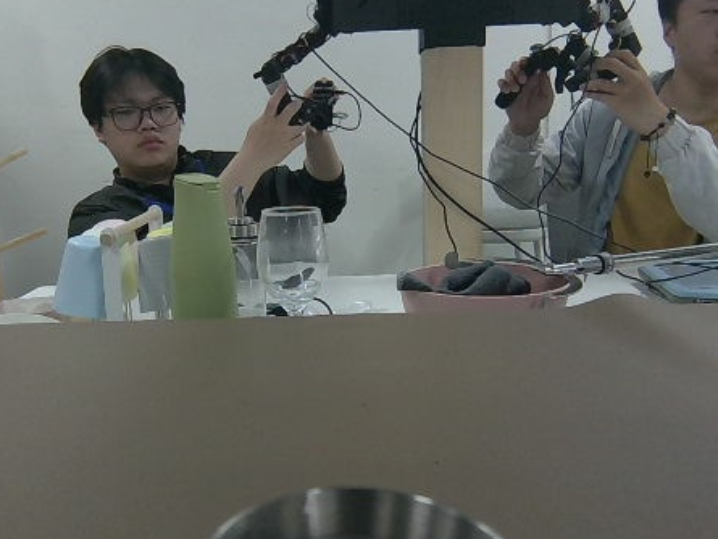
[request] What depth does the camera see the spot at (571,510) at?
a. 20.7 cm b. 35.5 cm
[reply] b
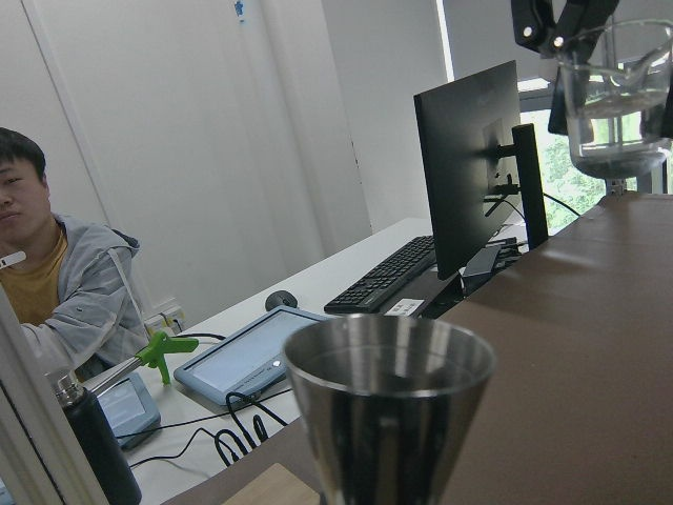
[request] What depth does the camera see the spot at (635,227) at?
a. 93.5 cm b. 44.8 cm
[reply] a
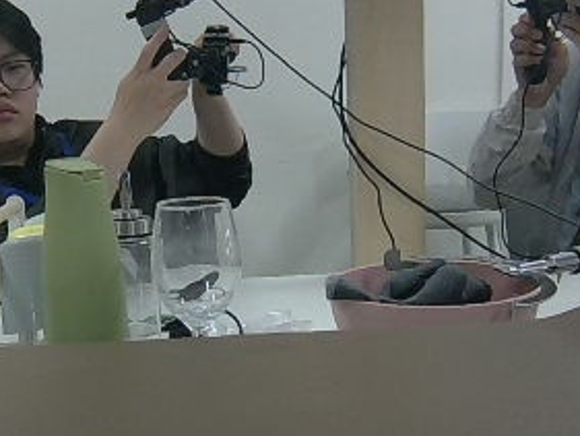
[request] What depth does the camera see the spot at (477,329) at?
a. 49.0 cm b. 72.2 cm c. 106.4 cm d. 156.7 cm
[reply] b
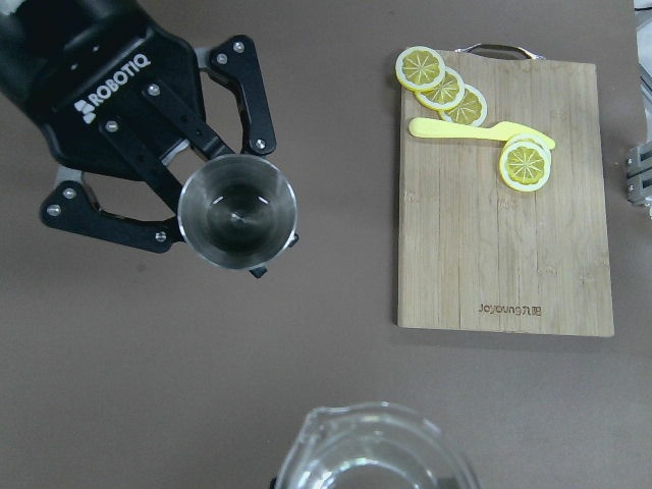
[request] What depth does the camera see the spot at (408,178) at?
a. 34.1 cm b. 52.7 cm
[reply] b
